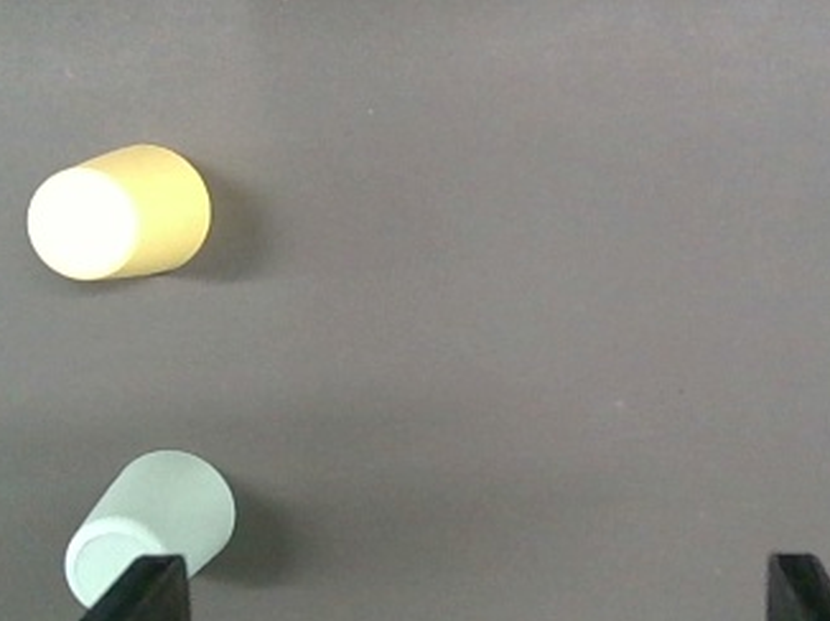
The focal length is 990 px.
<question>To grasp the yellow cup at pixel (118, 215), what opening width is needed?
[A] 3.5 cm
[B] 6.5 cm
[C] 11.9 cm</question>
<answer>[B] 6.5 cm</answer>
<question>How far from the camera would you say the yellow cup at pixel (118, 215) is?
[A] 49.0 cm
[B] 70.7 cm</question>
<answer>[A] 49.0 cm</answer>
